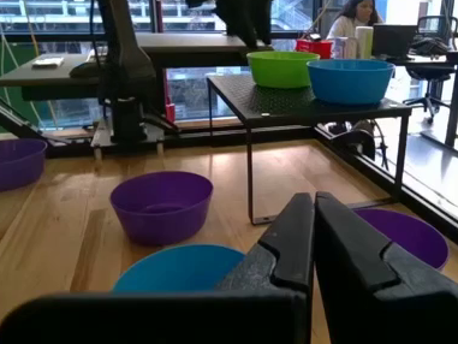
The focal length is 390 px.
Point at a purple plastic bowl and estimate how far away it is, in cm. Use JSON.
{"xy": [0, 166], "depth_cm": 54.3}
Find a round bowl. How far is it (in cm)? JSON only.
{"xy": [188, 267], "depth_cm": 35.2}
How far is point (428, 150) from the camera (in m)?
3.14
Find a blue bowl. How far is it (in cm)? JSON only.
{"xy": [350, 81], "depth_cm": 48.7}
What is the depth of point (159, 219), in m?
0.42
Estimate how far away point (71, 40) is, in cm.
317.6
